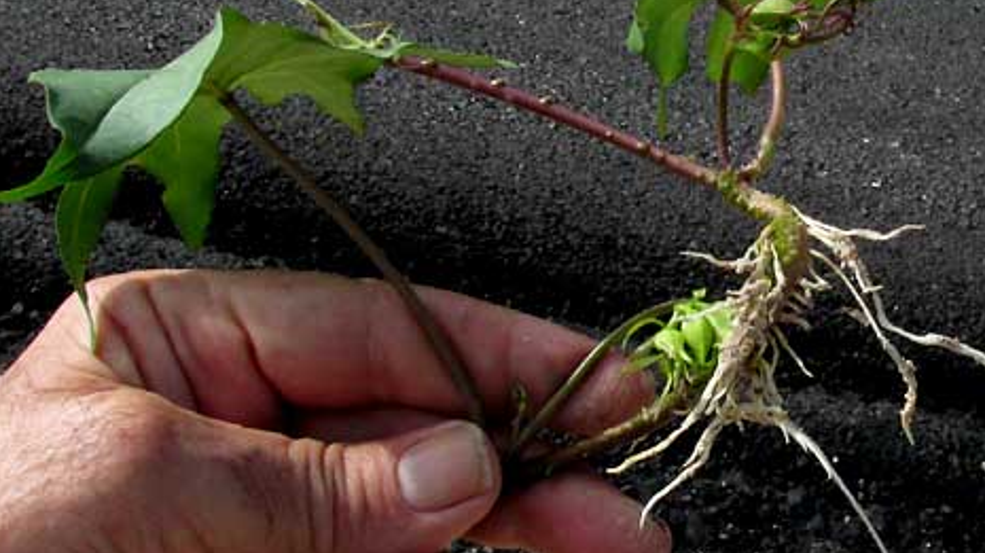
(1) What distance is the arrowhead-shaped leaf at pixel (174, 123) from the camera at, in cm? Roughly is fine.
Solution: 42cm
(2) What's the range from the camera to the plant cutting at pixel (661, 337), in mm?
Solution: 423mm
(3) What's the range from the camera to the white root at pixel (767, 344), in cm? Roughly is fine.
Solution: 42cm
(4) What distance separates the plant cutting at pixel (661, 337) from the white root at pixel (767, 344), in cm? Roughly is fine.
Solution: 2cm
